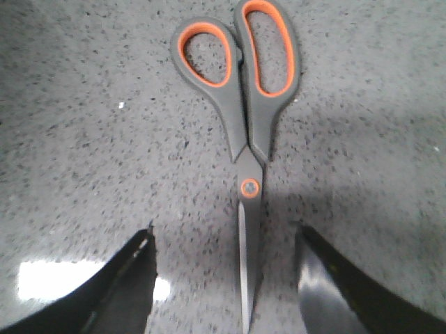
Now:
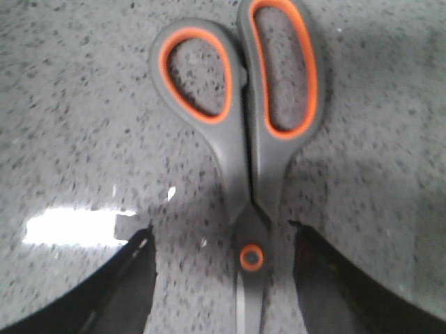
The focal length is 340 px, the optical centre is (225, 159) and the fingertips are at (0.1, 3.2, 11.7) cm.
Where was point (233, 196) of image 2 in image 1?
[234, 140]
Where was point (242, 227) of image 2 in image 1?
[242, 166]
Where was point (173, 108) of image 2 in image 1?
[187, 77]
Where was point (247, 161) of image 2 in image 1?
[244, 116]
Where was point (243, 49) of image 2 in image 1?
[238, 39]
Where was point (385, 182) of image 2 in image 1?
[351, 133]
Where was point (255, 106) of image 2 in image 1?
[248, 75]
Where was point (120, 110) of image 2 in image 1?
[148, 84]
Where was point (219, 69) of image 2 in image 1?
[221, 54]
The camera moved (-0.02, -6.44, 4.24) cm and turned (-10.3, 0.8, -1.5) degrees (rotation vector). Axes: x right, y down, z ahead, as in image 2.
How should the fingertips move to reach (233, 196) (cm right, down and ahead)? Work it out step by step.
Same point in image 1: (234, 140)
Lens distortion: small
With the camera's turn undone = (234, 140) rotated by (10.3, -0.8, 1.5) degrees = (231, 78)
Shift in y = 78 - 196 = -118 px
Pixels from centre = 78 - 159 = -81 px
Depth = (focal length × move down - pixels from centre × move ahead) / shift = (340 × (-6.44) - (-81) × 4.24) / (-118) = (-2189.6 - (-343.44)) / (-118) = -1846.16 / (-118) = 15.6 cm
Right of the camera = (x - centre x) × depth / focal length = (233 - 225) × 15.6 / 340 = 0.4 cm
Down from the camera = (y - centre y) × depth / focal length = (196 - 159) × 15.6 / 340 = 1.7 cm
From the fingertips = (right, down, depth) - fingertips = (0.4, 1.7, 15.6) - (0.1, 3.2, 11.7) = (0.3, -1.5, 3.9) cm
Between the fingers? no
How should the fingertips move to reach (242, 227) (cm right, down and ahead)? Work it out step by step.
Same point in image 1: (242, 166)
Lens distortion: small
With the camera's turn undone = (242, 166) rotated by (10.3, -0.8, 1.5) degrees = (238, 105)
Shift in y = 105 - 227 = -122 px
Pixels from centre = 105 - 159 = -54 px
Depth = (focal length × move down - pixels from centre × move ahead) / shift = (340 × (-6.44) - (-54) × 4.24) / (-122) = (-2189.6 - (-228.96)) / (-122) = -1960.64 / (-122) = 16.1 cm
Right of the camera = (x - centre x) × depth / focal length = (242 - 225) × 16.1 / 340 = 0.8 cm
Down from the camera = (y - centre y) × depth / focal length = (227 - 159) × 16.1 / 340 = 3.2 cm
From the fingertips = (right, down, depth) - fingertips = (0.8, 3.2, 16.1) - (0.1, 3.2, 11.7) = (0.7, 0.0, 4.4) cm
Between the fingers? no
